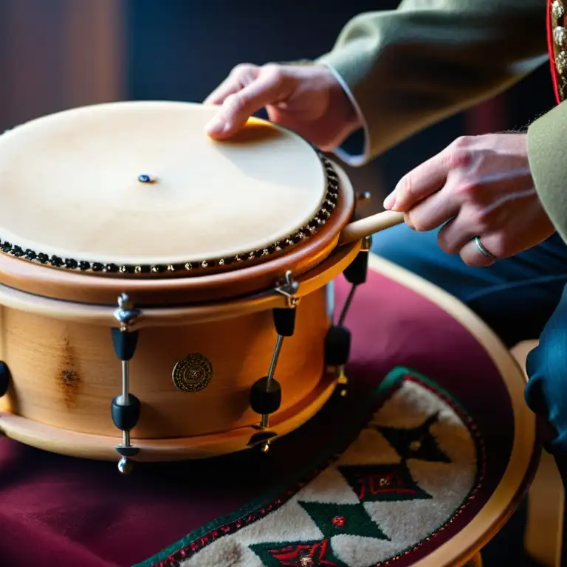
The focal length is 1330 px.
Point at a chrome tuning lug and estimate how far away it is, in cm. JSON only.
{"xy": [269, 383], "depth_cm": 112.6}
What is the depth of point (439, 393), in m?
1.329
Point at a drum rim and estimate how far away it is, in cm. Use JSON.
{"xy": [133, 286], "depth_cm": 104.1}
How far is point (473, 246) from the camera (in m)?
1.124
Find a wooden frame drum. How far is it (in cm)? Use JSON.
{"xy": [136, 323], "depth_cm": 104.1}
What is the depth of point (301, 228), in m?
1.108
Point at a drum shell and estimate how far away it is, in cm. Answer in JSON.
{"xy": [91, 369], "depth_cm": 109.5}
